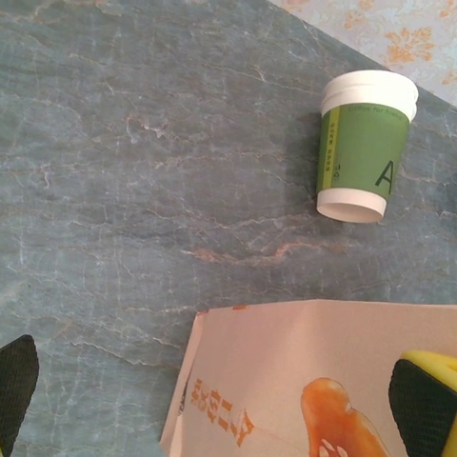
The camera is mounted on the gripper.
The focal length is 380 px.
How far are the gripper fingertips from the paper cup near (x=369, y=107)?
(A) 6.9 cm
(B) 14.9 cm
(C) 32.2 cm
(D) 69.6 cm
(C) 32.2 cm
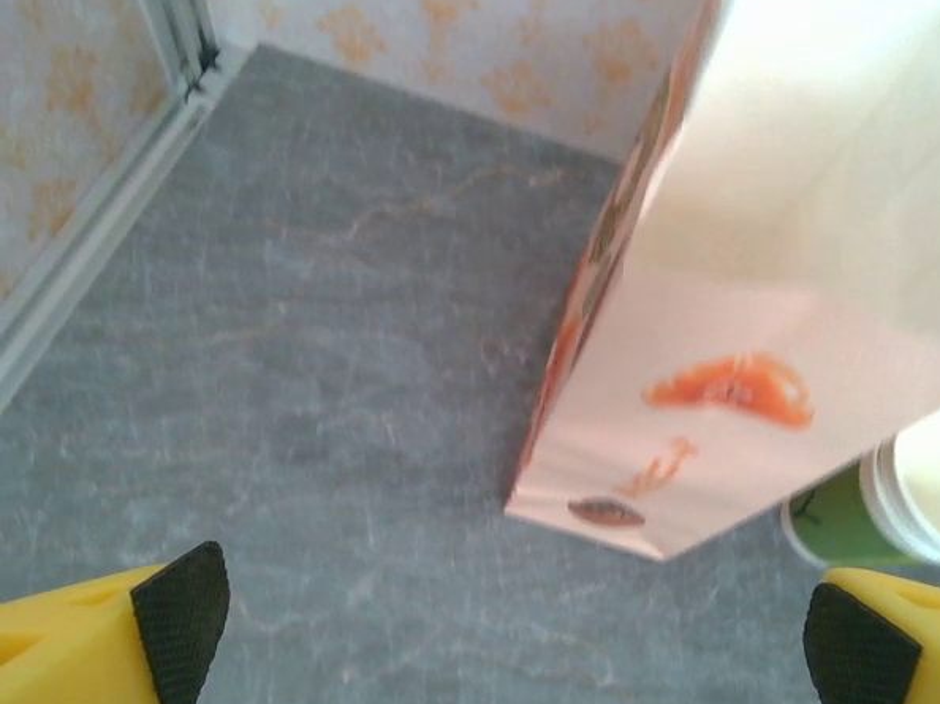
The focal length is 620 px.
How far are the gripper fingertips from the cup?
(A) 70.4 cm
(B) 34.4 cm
(B) 34.4 cm
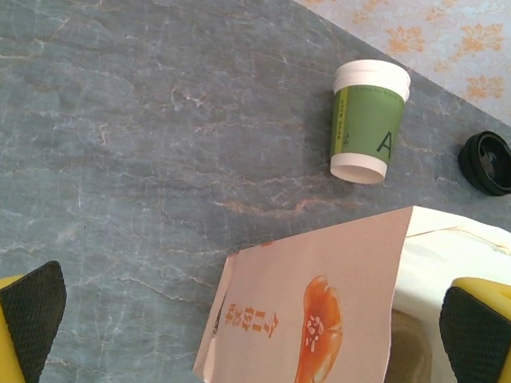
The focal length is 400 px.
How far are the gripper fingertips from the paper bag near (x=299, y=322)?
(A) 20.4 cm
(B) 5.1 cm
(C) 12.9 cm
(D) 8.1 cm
(C) 12.9 cm
